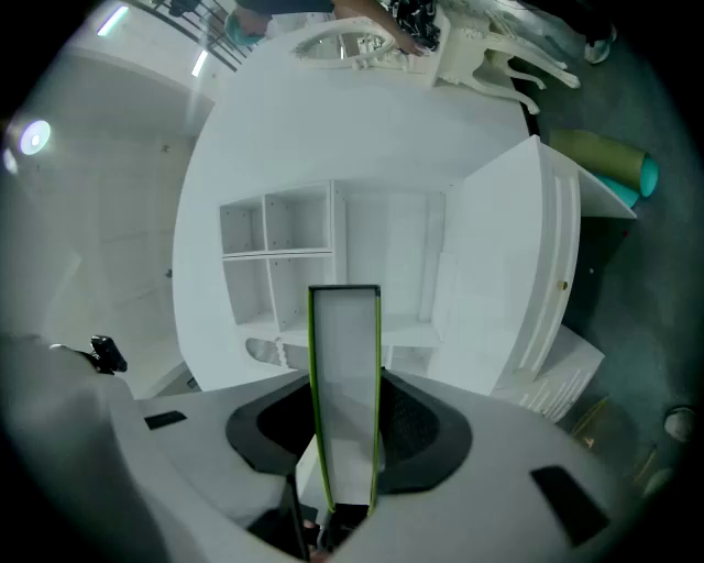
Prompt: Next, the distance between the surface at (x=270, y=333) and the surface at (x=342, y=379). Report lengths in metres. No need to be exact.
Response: About 0.85 metres, straight-line.

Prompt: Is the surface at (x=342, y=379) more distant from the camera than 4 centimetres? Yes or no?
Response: Yes

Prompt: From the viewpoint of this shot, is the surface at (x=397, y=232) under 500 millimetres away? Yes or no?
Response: No

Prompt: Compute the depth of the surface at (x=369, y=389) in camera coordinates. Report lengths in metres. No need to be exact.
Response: About 0.09 metres.

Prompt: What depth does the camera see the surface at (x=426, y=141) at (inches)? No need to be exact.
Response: Maybe 12 inches.

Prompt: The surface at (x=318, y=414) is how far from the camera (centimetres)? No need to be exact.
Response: 8 centimetres, roughly.

